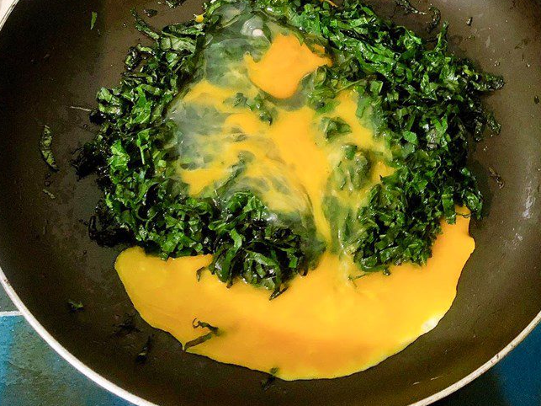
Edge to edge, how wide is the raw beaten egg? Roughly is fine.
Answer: 15 cm
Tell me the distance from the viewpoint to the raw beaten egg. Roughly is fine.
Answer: 34 cm
